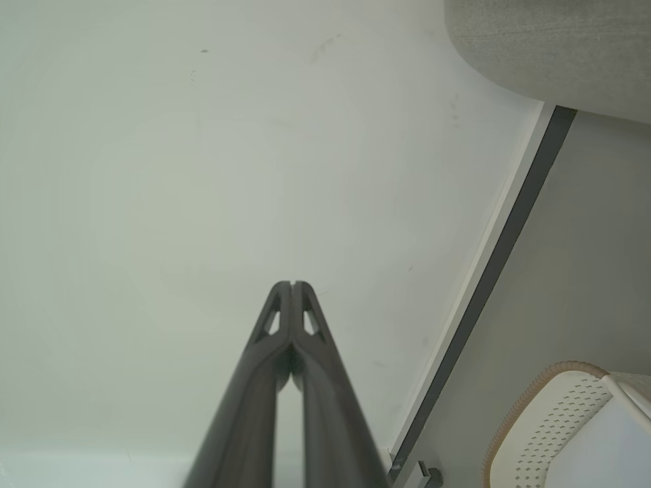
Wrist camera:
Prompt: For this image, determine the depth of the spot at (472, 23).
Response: 319 mm

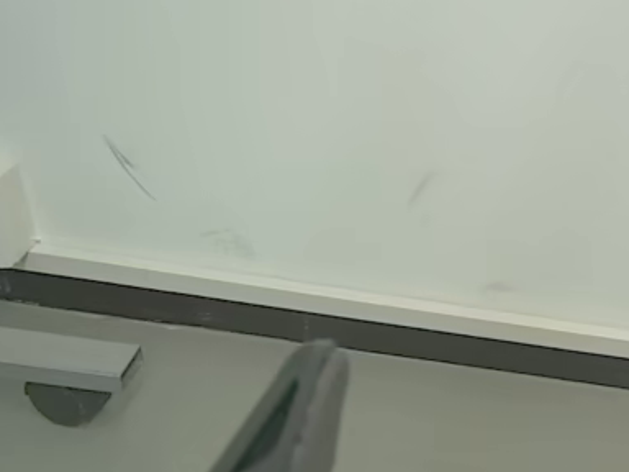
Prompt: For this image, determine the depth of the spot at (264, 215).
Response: 764 mm

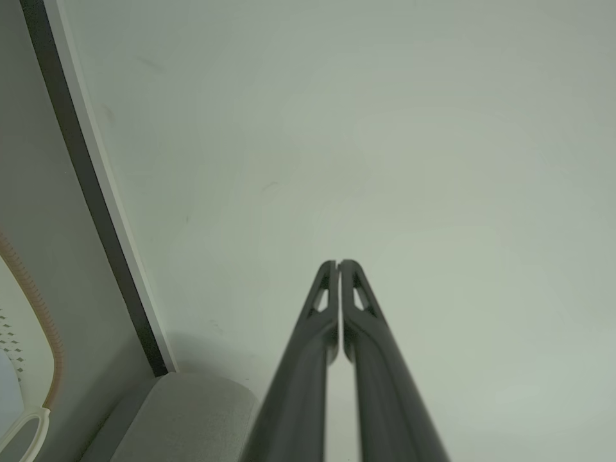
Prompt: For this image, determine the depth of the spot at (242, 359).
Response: 837 mm

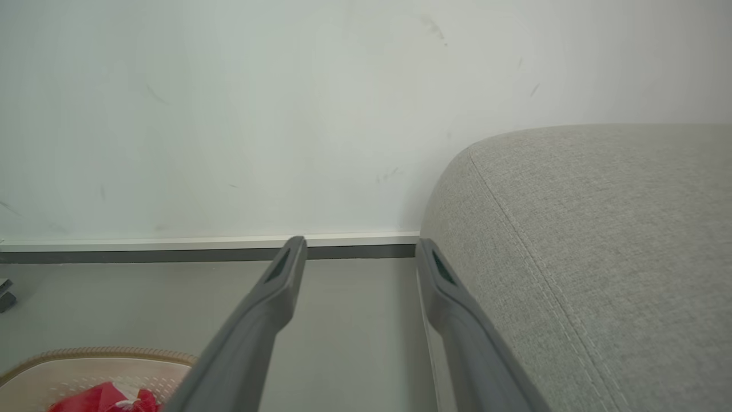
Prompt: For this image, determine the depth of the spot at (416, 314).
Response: 527 mm

